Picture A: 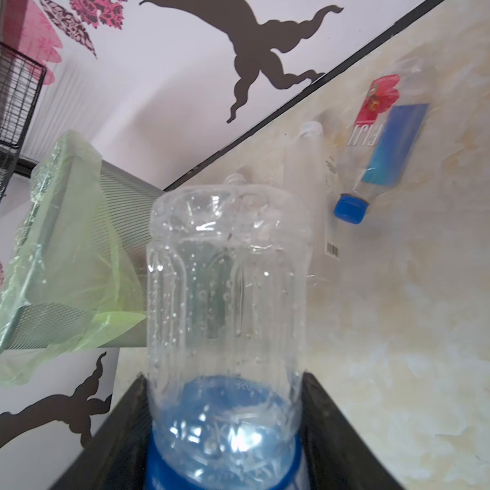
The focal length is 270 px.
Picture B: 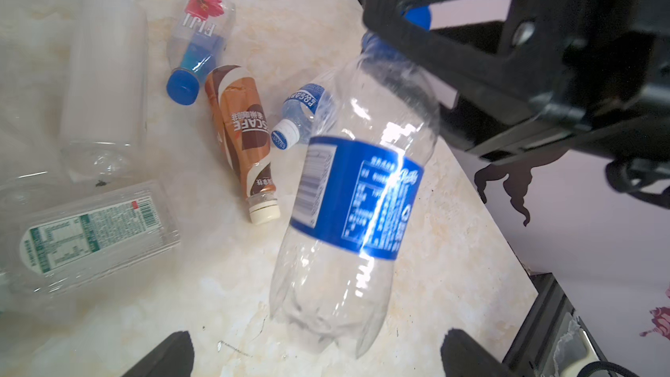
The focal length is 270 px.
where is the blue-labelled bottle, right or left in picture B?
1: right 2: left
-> 2: left
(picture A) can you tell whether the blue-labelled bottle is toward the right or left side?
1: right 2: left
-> 1: right
